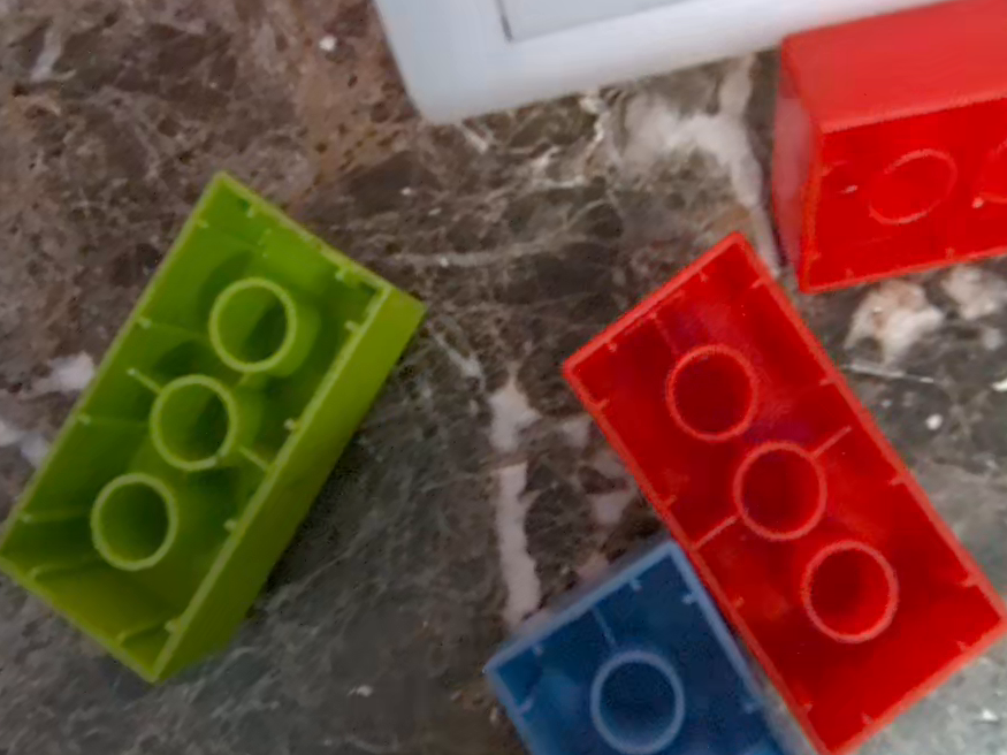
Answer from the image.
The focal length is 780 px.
Input: If the lime green rectangular plastic brick at <261, 341> were shoved to the right across the picture, would it head toward the middle or the edge?
Output: the middle
Input: For someone facing the lens head-on, which arm, left or right, could reach the lime green rectangular plastic brick at <261, 341> without crossing their body?
Output: right
